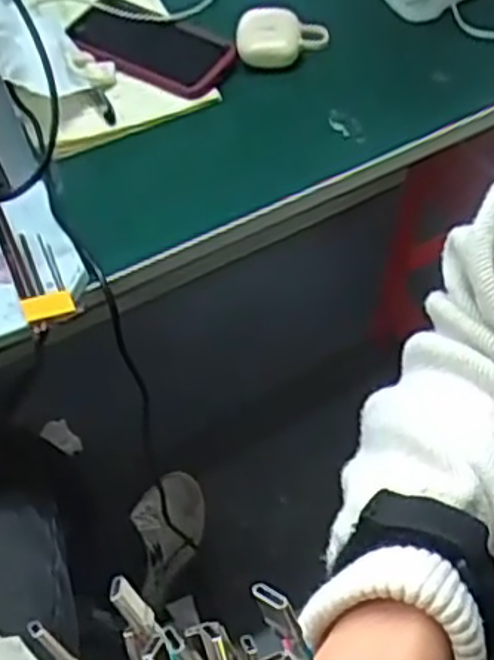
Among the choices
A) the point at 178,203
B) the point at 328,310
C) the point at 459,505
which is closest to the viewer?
the point at 459,505

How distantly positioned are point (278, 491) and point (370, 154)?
79.3 cm

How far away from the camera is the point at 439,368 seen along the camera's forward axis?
33.5 cm

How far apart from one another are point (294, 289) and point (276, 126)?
58.0 centimetres

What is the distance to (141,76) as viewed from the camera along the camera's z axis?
0.932 m

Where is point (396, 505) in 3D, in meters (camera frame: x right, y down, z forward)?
(0.048, 0.056, 0.265)

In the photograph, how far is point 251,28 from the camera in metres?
0.906

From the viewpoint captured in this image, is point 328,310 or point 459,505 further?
point 328,310

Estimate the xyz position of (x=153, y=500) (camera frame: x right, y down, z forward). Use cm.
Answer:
(-15.2, 28.0, 139.2)

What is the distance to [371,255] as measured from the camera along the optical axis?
56.75 inches

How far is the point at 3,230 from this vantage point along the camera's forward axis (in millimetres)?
775

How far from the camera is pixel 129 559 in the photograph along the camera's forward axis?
1320 mm

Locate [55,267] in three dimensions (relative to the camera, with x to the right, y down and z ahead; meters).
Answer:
(-0.158, -0.046, 0.770)

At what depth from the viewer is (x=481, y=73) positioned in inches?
34.52

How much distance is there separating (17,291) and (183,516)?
693 mm

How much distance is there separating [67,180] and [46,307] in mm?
178

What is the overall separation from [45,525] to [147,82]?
44.9 cm

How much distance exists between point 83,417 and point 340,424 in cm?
46.8

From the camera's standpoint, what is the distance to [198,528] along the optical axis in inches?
52.39

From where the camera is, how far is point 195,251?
2.648 ft

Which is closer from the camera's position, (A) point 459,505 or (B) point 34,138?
(A) point 459,505

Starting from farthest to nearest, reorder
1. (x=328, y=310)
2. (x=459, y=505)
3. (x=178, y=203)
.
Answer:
(x=328, y=310) → (x=178, y=203) → (x=459, y=505)
